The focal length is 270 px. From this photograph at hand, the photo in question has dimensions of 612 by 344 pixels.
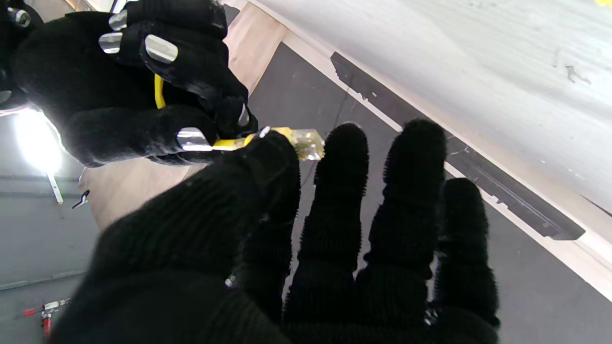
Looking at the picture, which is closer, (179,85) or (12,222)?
(179,85)

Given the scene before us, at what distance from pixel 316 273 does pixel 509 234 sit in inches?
20.92

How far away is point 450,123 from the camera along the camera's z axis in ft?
1.733

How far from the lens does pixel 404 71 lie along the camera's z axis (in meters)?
0.428

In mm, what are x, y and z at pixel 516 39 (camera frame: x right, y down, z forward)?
(141, -89, 186)

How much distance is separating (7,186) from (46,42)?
3.051m

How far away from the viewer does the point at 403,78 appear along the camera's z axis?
1.539 feet

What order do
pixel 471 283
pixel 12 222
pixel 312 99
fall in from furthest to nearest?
pixel 12 222 → pixel 312 99 → pixel 471 283

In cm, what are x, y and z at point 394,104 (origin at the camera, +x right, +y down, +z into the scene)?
(18.9, -14.5, 59.5)

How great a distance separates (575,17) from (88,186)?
1615mm

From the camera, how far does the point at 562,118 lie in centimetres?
24.3

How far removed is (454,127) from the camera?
52.9 cm

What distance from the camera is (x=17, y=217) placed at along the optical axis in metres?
2.040

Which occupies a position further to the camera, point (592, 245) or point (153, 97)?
point (592, 245)

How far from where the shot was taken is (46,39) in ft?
0.449

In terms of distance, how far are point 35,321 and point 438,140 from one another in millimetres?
2607

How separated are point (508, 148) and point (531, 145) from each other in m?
0.091

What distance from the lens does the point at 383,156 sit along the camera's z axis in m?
0.604

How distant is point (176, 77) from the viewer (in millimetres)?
132

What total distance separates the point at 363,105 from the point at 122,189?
3.369ft

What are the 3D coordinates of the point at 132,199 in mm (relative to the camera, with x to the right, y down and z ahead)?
(-685, 109, 1062)

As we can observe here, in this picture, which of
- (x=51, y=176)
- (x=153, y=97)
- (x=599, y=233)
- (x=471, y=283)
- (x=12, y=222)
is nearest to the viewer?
(x=471, y=283)

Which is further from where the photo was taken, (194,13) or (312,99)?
(312,99)
